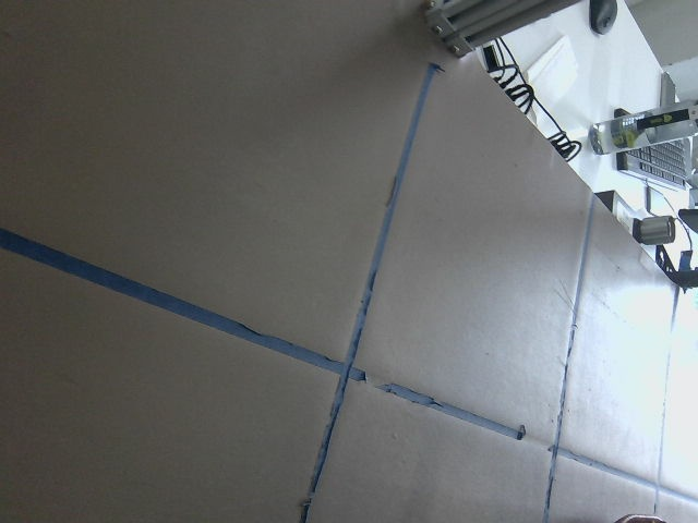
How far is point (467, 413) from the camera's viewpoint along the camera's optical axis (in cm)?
55.2

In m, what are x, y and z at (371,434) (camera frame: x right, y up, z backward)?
(0.020, -0.153, -0.457)

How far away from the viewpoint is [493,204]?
611 mm

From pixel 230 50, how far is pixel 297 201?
0.409 ft

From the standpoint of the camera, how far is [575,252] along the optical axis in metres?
0.745

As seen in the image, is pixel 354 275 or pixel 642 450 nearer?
pixel 354 275

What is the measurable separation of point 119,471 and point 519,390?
46.8 centimetres

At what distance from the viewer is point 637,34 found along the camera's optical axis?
4.157ft

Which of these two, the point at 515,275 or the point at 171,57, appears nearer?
the point at 171,57

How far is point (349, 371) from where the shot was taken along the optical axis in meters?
0.445

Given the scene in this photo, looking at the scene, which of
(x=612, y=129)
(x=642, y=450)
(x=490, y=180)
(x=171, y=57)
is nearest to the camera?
(x=171, y=57)

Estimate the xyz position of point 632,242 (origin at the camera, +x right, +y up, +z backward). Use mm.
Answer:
(500, 39, -896)

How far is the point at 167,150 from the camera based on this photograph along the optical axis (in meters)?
0.349

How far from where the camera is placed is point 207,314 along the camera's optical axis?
36.1 cm

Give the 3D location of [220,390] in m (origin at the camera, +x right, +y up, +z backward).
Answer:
(-0.092, -0.091, -0.364)

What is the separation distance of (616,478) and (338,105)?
728mm

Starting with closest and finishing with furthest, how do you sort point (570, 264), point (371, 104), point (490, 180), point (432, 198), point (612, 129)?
point (371, 104), point (432, 198), point (490, 180), point (570, 264), point (612, 129)

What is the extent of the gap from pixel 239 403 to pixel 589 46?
106.9cm

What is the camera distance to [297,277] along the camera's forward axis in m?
0.414

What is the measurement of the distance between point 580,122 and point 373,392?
81.1 centimetres

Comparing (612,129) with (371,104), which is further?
(612,129)

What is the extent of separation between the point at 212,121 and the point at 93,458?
239mm

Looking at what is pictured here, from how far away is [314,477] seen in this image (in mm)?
413
